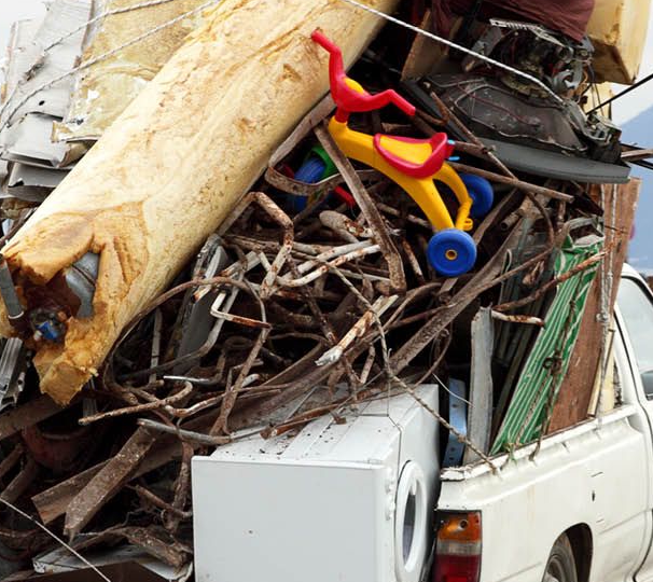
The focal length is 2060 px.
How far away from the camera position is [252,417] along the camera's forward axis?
7230mm

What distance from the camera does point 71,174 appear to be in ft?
25.0

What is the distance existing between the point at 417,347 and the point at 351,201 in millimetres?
654

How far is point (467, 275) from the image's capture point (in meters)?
7.72

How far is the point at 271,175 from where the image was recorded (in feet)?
25.2

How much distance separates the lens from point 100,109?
27.8 ft

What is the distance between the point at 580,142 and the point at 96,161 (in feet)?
6.57

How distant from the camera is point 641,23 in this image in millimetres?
9022

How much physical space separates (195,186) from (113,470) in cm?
106

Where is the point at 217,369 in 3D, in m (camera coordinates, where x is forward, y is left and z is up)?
(7.37, 0.39, -0.28)

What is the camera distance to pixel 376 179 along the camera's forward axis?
7.71m

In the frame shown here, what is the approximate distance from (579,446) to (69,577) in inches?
88.1

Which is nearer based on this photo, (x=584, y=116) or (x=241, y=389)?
(x=241, y=389)

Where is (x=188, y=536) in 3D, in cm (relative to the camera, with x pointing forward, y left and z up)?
(715, 48, -85)

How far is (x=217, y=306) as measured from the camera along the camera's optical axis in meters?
7.34

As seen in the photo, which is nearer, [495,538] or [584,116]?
[495,538]

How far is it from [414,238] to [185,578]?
5.30 ft

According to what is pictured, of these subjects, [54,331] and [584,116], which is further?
[584,116]

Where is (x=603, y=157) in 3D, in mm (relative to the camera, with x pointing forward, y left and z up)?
(8338, -1130, 542)

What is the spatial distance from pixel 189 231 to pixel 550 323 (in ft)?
4.78

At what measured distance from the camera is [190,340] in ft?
24.3
